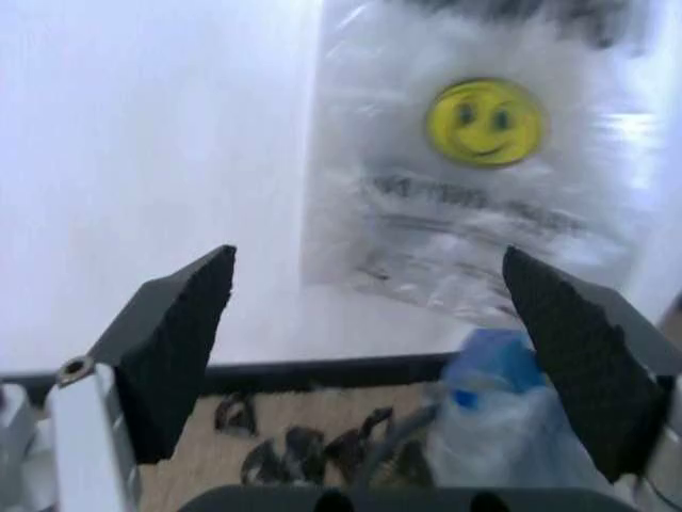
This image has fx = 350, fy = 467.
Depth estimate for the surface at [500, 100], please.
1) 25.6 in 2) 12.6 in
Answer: 2) 12.6 in
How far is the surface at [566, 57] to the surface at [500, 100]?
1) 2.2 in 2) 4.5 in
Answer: 1) 2.2 in
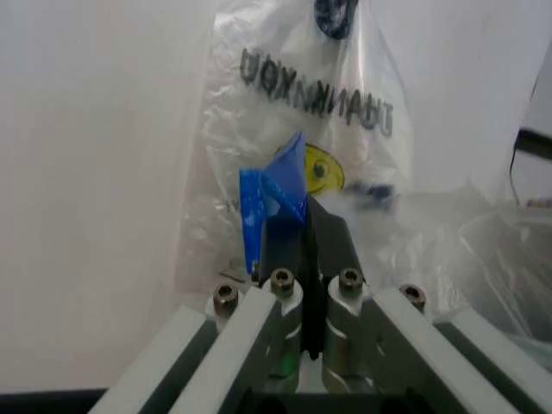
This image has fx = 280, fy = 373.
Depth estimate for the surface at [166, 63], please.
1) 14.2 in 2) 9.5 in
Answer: 1) 14.2 in
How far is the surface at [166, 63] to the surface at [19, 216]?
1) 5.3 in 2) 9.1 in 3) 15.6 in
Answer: 2) 9.1 in
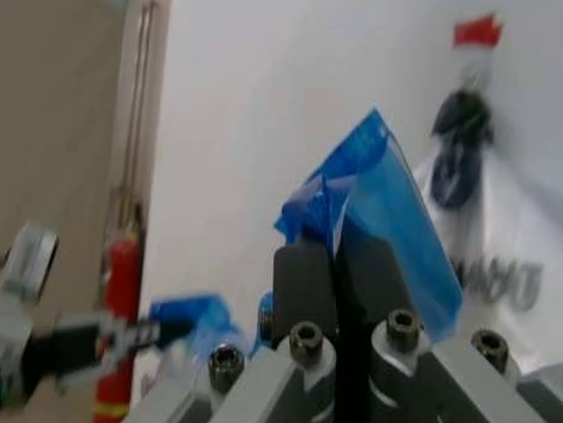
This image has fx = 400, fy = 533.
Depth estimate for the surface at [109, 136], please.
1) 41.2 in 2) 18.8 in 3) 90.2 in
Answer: 3) 90.2 in
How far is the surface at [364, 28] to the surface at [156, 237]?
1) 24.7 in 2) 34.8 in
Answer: 1) 24.7 in
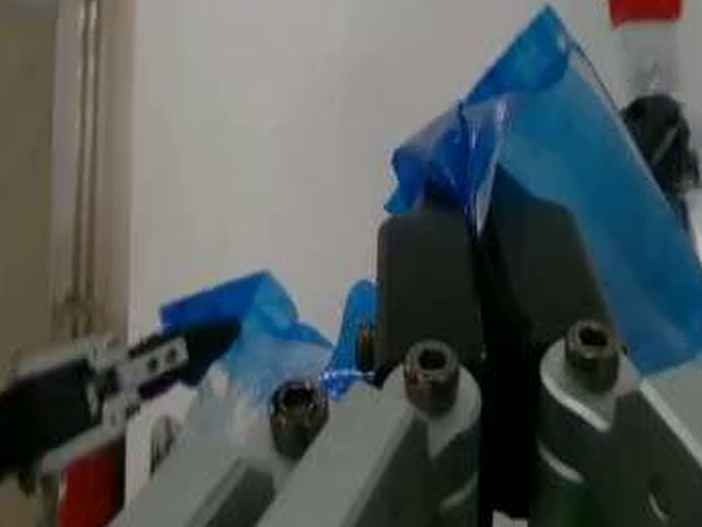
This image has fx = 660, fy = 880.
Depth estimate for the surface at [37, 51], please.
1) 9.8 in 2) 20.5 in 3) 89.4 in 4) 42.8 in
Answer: 3) 89.4 in
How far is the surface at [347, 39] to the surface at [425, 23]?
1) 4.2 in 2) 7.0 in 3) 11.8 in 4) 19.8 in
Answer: 1) 4.2 in
